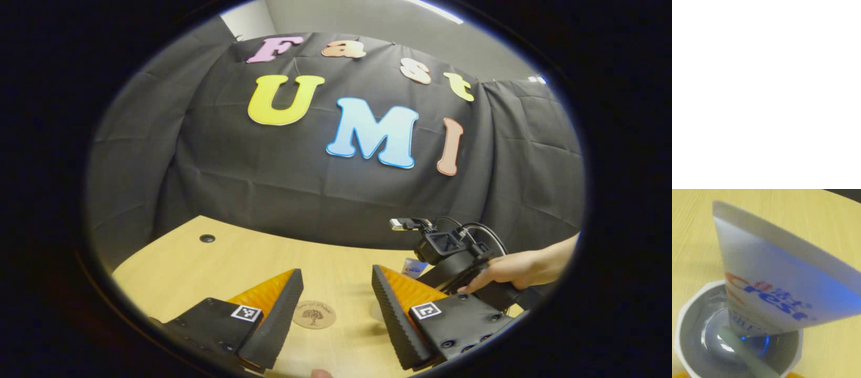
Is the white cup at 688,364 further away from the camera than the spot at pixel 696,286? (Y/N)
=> N
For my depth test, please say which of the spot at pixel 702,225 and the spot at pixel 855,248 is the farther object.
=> spot at pixel 855,248
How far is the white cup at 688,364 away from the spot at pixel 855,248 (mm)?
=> 298
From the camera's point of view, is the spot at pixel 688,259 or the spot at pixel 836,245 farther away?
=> spot at pixel 836,245
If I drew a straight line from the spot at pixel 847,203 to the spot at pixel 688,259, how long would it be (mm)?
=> 358
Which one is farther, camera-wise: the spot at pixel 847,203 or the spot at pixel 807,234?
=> spot at pixel 847,203
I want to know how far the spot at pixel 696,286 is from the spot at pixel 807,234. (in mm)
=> 182
